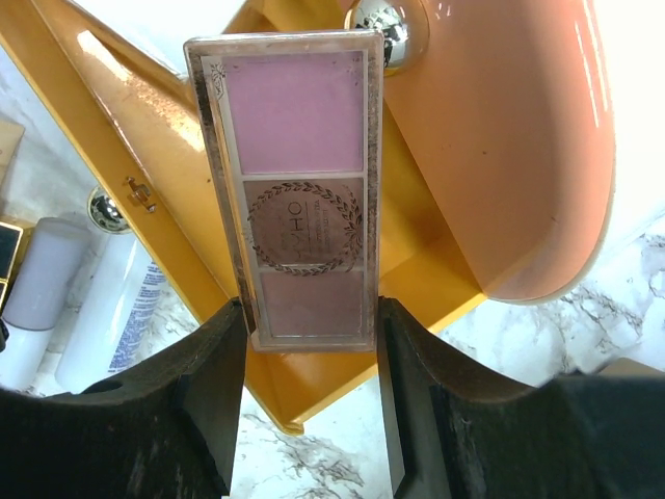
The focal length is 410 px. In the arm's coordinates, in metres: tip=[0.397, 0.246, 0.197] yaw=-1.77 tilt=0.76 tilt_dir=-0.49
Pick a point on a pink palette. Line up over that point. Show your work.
Pink palette: at (289, 103)
Where the gripper would land: (319, 305)
Offset right in the image ≈ -0.014 m
Offset up in the image ≈ 0.063 m
Image right, in the arm's axes = (cos(yaw), sin(yaw)) = (cos(-1.77), sin(-1.77)) = (-0.198, -0.980)
Image up, in the arm's axes = (-sin(yaw), cos(yaw)) = (0.980, -0.198)
Move = offset right * image right + offset up * image up = -0.014 * (-0.198, -0.980) + 0.063 * (0.980, -0.198) = (0.065, 0.001) m
Goal = tip + move = (0.397, 0.246) + (0.065, 0.001) = (0.462, 0.247) m
Distance to move = sqrt(0.065^2 + 0.001^2) = 0.065 m
Lined up before moving (within 0.02 m)? 0.065 >= 0.02, so no
